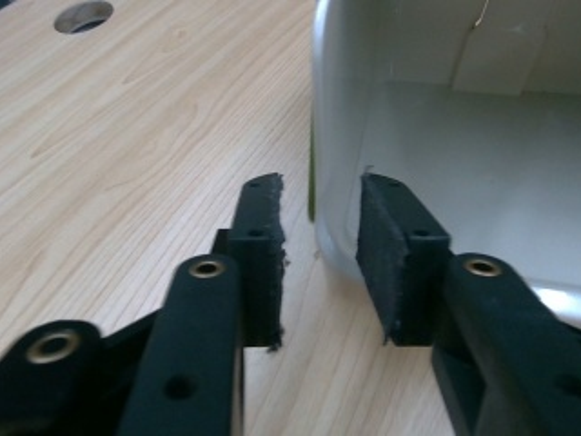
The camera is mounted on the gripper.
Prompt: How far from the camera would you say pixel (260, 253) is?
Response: 3.2 inches

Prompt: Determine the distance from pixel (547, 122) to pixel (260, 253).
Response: 8.2 inches

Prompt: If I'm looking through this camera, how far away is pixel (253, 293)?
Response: 3.3 inches

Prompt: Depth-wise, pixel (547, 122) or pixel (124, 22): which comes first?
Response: pixel (547, 122)

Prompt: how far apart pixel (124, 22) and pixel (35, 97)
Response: 3.7 inches

